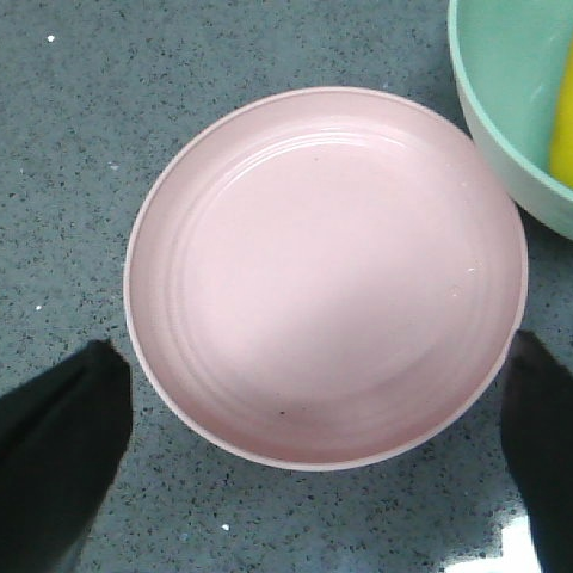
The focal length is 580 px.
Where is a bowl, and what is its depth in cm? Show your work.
Pixel: (326, 267)
Endpoints: (214, 125), (432, 436)
Apparent span = √((432 - 214)² + (436 - 125)²) = 380 px
Physical span ≈ 19.7 cm
Distance from the camera = focal length · physical span / apparent span = 580 · 19.7 / 380 = 30.1 cm
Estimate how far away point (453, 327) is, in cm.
28.6
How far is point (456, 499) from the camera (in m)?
0.265
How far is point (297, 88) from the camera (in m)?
0.358
